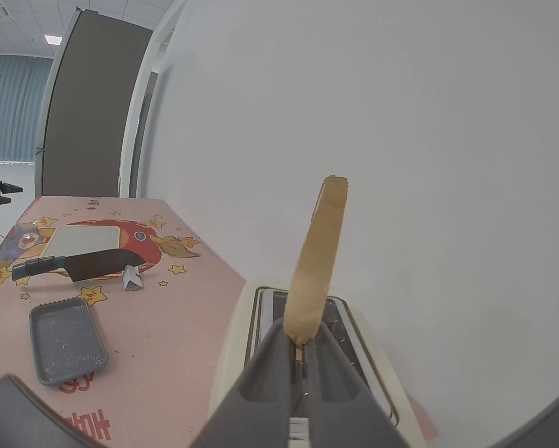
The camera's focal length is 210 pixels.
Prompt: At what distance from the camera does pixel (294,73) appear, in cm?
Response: Around 38.0 centimeters.

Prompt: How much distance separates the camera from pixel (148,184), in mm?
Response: Around 1230 millimeters.

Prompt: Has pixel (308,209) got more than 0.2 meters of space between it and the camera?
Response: Yes.

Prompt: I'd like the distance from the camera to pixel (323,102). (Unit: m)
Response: Around 0.337 meters.

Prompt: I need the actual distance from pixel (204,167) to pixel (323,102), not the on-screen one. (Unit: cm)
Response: Around 44.5 centimeters.

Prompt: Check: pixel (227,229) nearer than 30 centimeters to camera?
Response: No.

